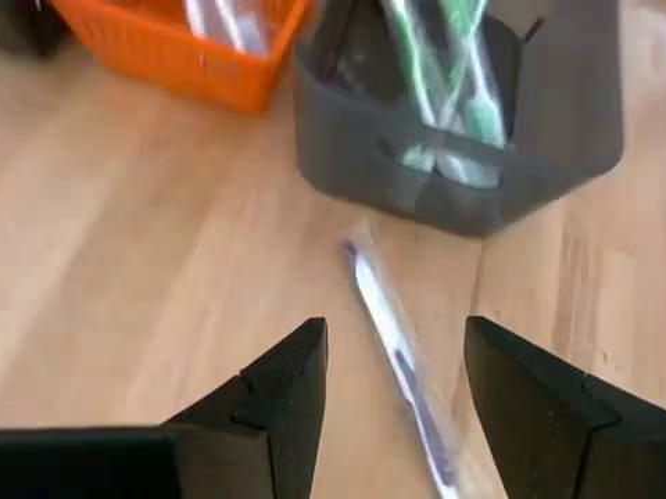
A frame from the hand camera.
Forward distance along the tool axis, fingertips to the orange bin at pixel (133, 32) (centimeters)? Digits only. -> 11.5
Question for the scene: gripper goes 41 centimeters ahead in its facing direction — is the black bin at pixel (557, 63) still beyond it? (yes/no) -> No.
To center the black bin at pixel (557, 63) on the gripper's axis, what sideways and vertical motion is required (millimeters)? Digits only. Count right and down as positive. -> (+109, -71)
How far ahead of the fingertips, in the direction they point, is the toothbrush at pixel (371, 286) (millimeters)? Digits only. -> 107
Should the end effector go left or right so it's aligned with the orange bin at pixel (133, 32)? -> left
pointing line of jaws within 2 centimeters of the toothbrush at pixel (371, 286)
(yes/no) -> No.
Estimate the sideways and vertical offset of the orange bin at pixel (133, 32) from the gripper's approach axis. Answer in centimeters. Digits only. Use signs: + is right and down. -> (-10.4, -7.9)
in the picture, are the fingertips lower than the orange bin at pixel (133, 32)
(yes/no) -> Yes.
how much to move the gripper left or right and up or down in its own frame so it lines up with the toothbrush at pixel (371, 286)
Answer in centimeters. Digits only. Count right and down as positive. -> (-0.1, +3.6)
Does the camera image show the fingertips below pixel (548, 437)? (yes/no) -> No.
